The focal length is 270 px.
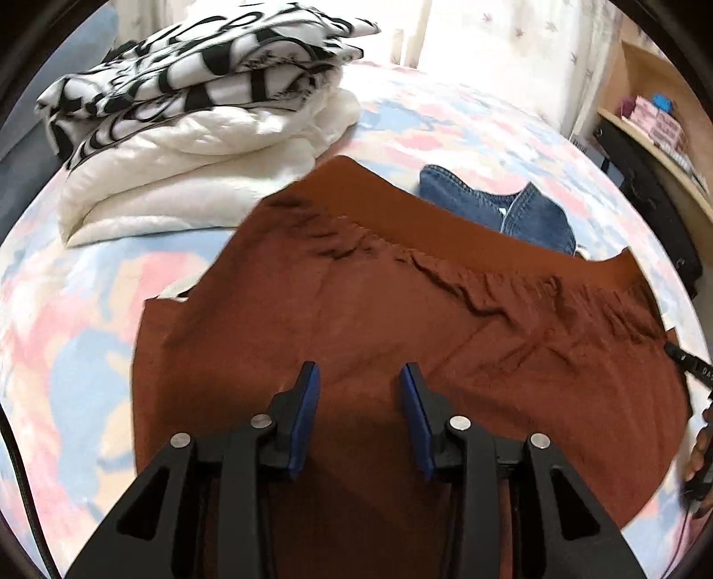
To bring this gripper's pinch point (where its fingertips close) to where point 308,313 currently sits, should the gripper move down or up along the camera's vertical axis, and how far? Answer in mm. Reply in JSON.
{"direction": "up", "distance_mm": 30}

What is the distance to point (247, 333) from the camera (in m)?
0.11

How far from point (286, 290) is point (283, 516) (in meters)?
0.10

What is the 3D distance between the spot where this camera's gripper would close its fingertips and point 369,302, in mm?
36

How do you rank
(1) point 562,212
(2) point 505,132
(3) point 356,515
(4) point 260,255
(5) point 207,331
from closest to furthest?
1. (3) point 356,515
2. (5) point 207,331
3. (4) point 260,255
4. (1) point 562,212
5. (2) point 505,132

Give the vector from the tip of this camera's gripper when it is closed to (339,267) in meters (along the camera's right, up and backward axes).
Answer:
(-0.008, 0.054, -0.016)

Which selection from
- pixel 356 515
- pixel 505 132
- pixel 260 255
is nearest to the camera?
pixel 356 515

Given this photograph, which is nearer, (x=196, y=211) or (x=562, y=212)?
(x=196, y=211)

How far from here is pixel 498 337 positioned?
130mm

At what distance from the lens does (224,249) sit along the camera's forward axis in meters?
0.12

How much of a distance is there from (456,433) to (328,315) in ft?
0.26

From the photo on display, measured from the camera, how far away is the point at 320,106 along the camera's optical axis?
19.7 cm

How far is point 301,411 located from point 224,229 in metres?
0.17

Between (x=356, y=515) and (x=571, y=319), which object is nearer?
(x=356, y=515)

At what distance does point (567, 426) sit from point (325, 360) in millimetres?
129

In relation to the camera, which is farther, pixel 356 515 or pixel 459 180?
pixel 459 180

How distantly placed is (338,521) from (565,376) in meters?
0.14

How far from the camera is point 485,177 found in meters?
0.30

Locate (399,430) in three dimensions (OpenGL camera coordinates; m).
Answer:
(0.018, -0.052, -0.100)

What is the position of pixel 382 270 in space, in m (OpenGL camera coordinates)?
(0.015, 0.017, -0.150)

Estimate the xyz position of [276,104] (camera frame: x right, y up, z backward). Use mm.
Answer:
(-51, 128, -139)

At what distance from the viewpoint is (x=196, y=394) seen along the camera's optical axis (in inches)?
3.65

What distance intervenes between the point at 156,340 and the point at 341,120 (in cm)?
26.6

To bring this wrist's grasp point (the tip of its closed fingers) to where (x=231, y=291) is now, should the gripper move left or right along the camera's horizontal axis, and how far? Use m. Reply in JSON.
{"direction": "left", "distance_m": 0.057}

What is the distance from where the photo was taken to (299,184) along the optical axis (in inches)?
5.69

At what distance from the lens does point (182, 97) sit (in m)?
0.11

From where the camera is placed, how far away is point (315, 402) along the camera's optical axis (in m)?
0.10
